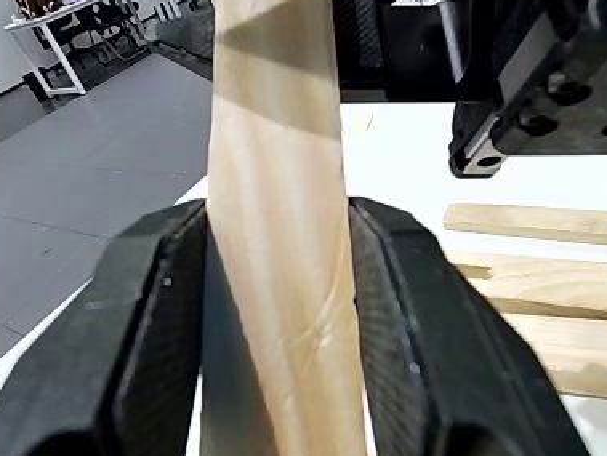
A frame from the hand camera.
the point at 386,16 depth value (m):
0.141
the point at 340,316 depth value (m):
0.085
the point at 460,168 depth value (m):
0.154
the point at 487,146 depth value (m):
0.131
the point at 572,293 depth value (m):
0.303
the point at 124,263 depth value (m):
0.071
